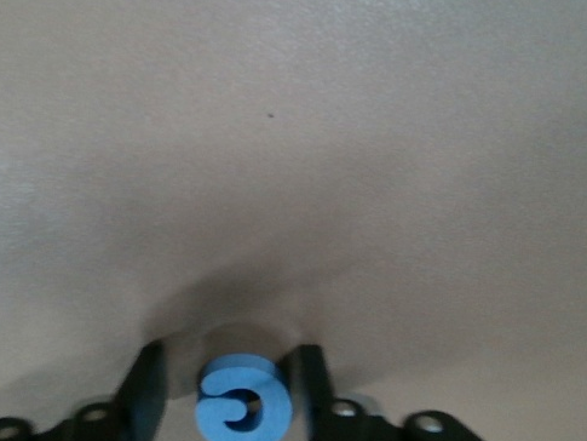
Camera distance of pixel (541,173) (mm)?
148
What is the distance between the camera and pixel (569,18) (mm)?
137
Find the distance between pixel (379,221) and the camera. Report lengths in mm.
148
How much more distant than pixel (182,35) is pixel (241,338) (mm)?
24
